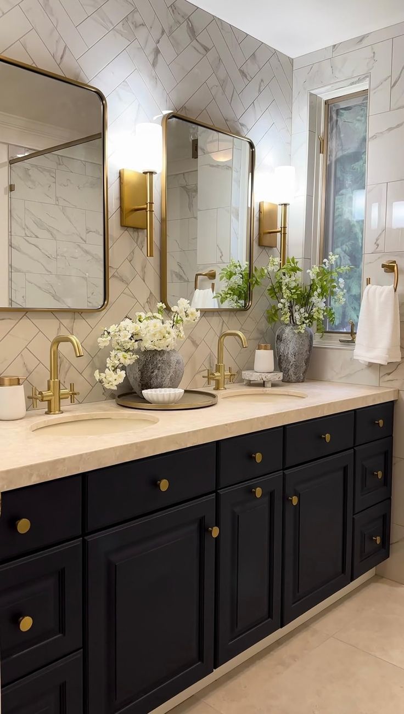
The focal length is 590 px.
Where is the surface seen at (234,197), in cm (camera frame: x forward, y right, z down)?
(262, 14, -71)

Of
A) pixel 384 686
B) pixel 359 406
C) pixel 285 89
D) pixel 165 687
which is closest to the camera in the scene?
pixel 165 687

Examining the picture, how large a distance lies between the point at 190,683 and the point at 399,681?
76 cm

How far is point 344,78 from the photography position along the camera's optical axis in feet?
9.00

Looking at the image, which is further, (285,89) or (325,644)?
(285,89)

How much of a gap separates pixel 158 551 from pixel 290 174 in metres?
1.90

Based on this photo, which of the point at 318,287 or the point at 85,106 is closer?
the point at 85,106

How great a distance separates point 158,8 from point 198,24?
225 mm

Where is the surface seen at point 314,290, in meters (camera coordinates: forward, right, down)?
(2.70, 0.51, -0.30)

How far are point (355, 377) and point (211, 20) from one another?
1.67m

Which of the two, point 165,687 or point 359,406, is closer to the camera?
point 165,687

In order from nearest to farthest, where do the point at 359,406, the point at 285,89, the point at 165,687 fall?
the point at 165,687 < the point at 359,406 < the point at 285,89

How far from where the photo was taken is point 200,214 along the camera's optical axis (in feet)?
8.04

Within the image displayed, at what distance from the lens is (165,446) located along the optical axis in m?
1.57

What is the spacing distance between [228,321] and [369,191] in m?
0.88

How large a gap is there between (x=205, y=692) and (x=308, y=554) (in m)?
0.59

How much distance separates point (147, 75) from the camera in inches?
87.8

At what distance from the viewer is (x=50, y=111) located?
1.92 m

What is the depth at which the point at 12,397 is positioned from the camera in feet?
5.71

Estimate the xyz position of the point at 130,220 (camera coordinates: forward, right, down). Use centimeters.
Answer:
(218, -26, -50)

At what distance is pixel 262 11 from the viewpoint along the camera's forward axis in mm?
2469

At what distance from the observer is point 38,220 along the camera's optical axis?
6.24ft

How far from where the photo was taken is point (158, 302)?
233 cm
